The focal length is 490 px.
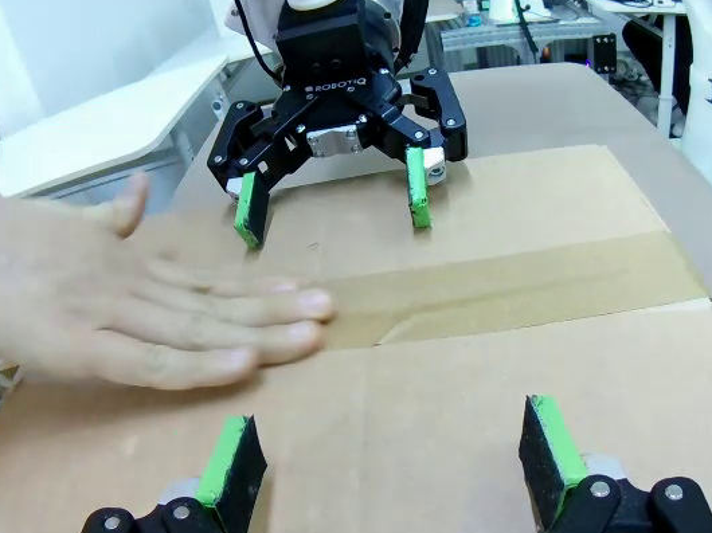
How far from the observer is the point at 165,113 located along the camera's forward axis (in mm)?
858

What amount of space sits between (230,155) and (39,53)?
1498 mm

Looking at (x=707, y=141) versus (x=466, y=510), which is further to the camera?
(x=707, y=141)

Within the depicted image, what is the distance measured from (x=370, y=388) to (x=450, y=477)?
0.046 m

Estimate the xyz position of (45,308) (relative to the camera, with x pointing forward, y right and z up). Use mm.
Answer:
(161, -120, -16)

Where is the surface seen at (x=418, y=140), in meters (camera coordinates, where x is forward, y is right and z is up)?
(0.251, 0.033, 0.067)

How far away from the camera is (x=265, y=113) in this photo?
0.304 meters

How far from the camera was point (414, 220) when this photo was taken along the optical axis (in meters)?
0.240

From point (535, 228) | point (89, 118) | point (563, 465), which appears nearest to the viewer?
point (563, 465)

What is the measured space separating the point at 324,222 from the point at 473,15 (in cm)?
151.9

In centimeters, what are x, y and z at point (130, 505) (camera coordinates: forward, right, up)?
(14.6, -8.0, -8.5)

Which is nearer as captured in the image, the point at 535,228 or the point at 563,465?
the point at 563,465

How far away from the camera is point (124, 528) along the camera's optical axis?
8.2cm

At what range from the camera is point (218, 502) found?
0.321ft

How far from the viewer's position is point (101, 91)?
1.566m

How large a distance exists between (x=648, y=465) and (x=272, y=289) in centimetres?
17.1

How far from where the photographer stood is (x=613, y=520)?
0.272 feet

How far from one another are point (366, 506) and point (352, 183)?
20.6 cm

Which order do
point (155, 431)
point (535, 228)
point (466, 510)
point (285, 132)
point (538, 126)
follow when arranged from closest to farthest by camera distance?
point (466, 510), point (155, 431), point (535, 228), point (285, 132), point (538, 126)

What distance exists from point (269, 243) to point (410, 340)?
0.116m

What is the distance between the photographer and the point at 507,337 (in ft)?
0.579

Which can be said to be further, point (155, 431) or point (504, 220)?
point (504, 220)

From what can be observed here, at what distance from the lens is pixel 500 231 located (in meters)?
0.225
